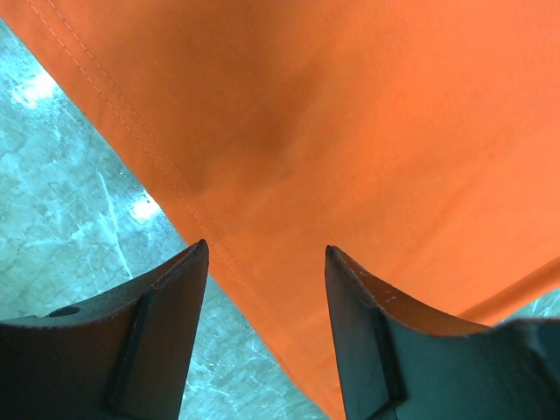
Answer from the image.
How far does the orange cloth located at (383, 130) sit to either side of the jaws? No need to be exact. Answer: Roughly 6 cm to the right.
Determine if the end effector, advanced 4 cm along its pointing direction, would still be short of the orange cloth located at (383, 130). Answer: yes
